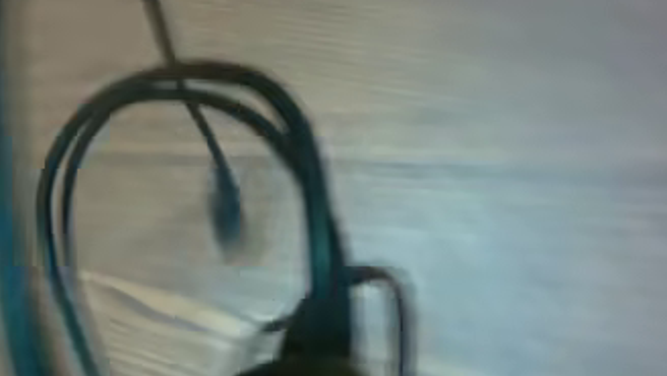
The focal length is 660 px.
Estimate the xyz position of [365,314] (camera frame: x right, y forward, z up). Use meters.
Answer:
(0.015, 0.329, -0.063)

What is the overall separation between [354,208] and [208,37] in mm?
127

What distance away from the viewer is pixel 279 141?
1.158 feet

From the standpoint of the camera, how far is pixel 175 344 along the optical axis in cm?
33.0

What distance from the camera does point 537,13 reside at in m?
0.36

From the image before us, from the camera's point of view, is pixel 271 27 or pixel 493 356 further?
pixel 271 27

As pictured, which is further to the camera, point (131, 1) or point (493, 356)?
point (131, 1)

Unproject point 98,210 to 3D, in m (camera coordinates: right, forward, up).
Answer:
(-0.129, 0.350, -0.012)

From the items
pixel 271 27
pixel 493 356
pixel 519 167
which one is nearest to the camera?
pixel 493 356

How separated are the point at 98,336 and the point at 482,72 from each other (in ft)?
0.79

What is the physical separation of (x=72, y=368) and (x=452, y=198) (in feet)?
0.71

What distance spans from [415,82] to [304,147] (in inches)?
2.61

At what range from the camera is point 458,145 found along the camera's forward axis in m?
0.35

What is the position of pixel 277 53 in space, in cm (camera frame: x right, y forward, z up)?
(-3.2, 36.4, 7.2)

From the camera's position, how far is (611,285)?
32.6 cm

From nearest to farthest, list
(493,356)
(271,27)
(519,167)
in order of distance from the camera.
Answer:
(493,356) → (519,167) → (271,27)

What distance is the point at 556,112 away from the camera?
347mm

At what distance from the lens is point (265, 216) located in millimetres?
343

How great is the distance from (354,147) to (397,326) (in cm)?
9.4

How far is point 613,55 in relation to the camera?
0.35 meters

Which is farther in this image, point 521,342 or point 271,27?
point 271,27

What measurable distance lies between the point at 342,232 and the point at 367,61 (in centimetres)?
9.2

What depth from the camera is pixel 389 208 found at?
0.34 metres
